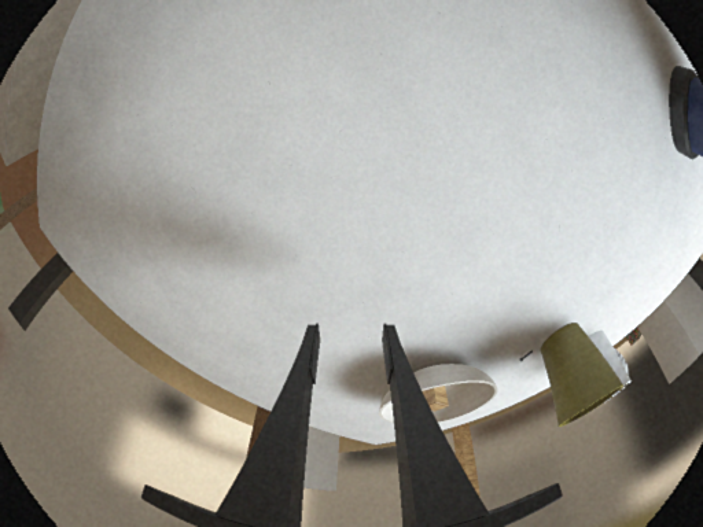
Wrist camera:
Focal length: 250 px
Measured against the claw, the cup at column 577, row 373 lies right.
The side offset from the fingertips to the bowl at column 457, row 394 works out to 12.5 centimeters to the right.
In this image, the block at column 437, row 398 sits on the gripper's right.
The TCP must translate sideways to align with the surface at column 575, row 242, by 16.8 centimeters to the right.
Along the tool axis, the block at column 437, row 398 sits beyond the tool tip by 3.6 centimeters.
From the current fingertip position, the surface at column 519, row 233 is reached by moving 10.7 centimeters to the right, 3.4 centimeters up and 4.2 centimeters forward.
The bowl at column 457, row 394 has a depth from the camera of 24.1 centimeters.
In the wrist camera frame, the gripper points at the block at column 437, row 398 by going down.
